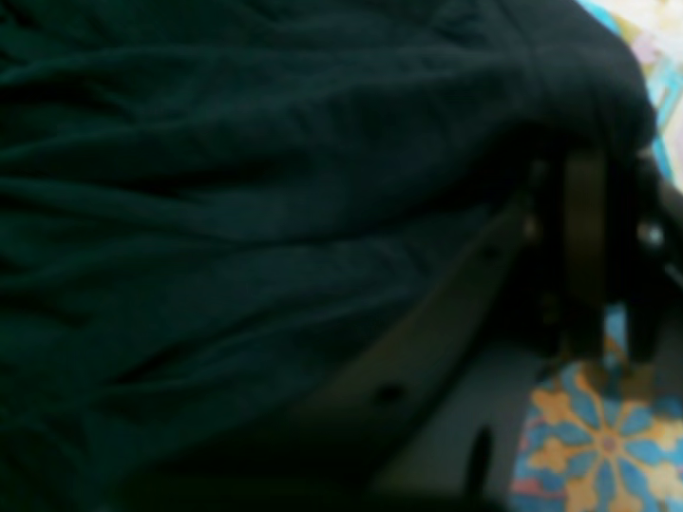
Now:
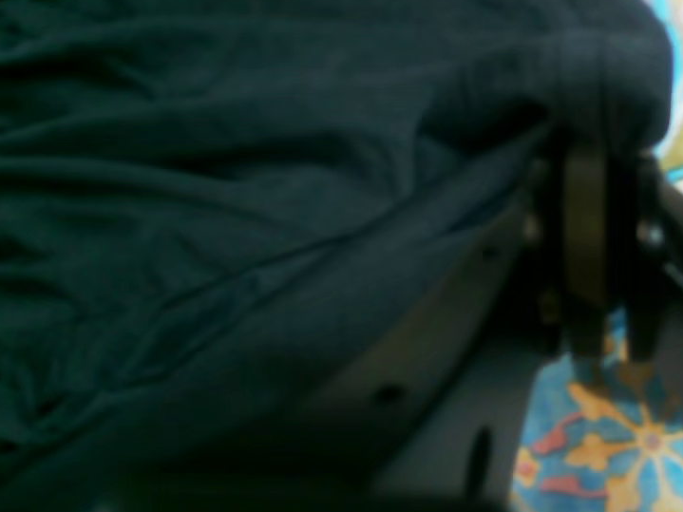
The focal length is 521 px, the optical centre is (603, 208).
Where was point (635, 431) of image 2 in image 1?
[592, 434]
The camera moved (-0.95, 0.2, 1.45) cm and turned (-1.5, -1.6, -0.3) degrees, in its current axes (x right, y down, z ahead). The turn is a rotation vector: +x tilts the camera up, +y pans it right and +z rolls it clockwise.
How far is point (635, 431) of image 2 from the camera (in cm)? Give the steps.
Same point in image 1: (592, 434)
Lens distortion: small
Corrected for the turn = (592, 434) rotated by (1.5, 1.6, 0.3) degrees = (605, 418)
Parallax in x = 605 − 635 = -30 px
Pixels from centre = 605 − 603 = 2 px
Depth = (focal length × move right − pixels from centre × move ahead) / parallax = (521 × (-0.95) − 2 × 1.45) / (-30) = (-494.95 − 2.9) / (-30) = -497.85 / (-30) = 16.6 cm
